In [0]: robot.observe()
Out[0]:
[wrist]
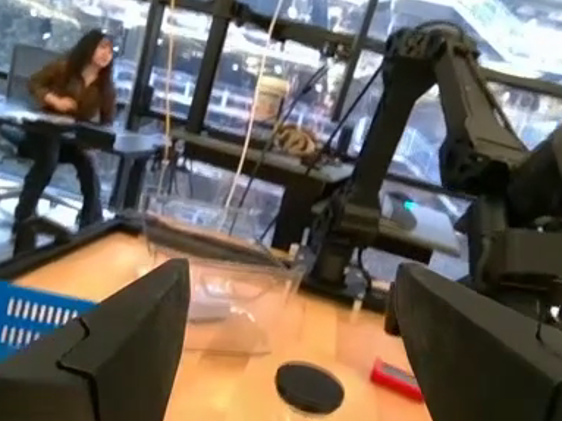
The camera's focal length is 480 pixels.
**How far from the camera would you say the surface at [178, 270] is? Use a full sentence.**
The camera sees the surface at [178, 270] at a depth of 0.097m.

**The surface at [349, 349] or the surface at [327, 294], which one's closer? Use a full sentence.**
Measured from the camera, the closer of the surface at [327, 294] and the surface at [349, 349] is the surface at [349, 349].

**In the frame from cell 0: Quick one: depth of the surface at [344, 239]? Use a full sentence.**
The photo places the surface at [344, 239] at a depth of 0.771m.

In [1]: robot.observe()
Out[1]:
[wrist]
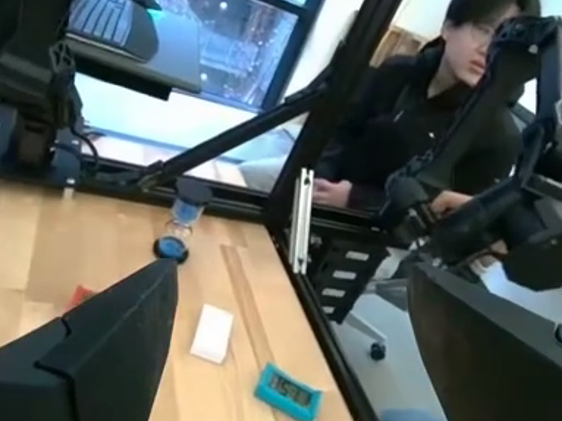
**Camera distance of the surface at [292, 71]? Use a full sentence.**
The z-distance from the camera to the surface at [292, 71] is 3.428m.

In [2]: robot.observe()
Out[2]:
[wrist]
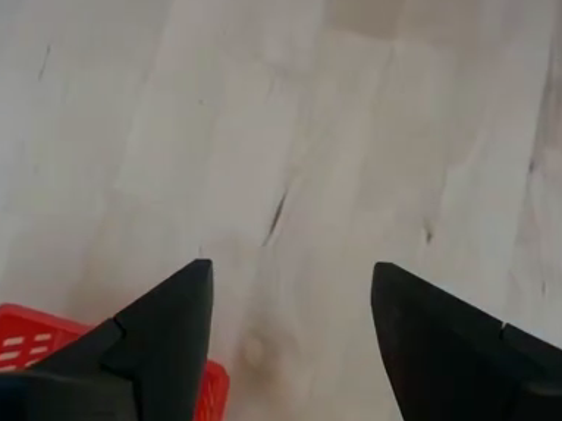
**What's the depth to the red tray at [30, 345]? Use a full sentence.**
The camera is separated from the red tray at [30, 345] by 0.230m.

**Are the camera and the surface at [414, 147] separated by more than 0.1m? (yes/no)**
Yes

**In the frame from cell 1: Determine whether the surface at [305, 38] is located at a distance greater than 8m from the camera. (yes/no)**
No

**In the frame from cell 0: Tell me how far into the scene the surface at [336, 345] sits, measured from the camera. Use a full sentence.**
The surface at [336, 345] appears at a camera distance of 0.614m.

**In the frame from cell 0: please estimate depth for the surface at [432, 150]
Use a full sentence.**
The surface at [432, 150] lies at roughly 3.394m from the camera.

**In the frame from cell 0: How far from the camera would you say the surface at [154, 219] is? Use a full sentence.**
The depth of the surface at [154, 219] is 0.842m.

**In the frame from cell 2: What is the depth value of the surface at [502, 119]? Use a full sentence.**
The distance between the camera and the surface at [502, 119] comes out to 0.294m.

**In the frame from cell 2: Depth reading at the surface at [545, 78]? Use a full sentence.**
The surface at [545, 78] is at a depth of 0.300m.

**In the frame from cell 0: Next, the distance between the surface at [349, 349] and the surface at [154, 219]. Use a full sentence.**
distance from the surface at [349, 349] to the surface at [154, 219] is roughly 0.420m

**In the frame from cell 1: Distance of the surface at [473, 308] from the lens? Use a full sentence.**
In camera coordinates, the surface at [473, 308] has a depth of 0.084m.

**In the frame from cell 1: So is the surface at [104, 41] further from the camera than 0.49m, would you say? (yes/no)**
Yes

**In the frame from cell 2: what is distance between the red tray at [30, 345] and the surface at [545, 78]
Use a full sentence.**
The Euclidean distance from the red tray at [30, 345] to the surface at [545, 78] measures 0.331m.

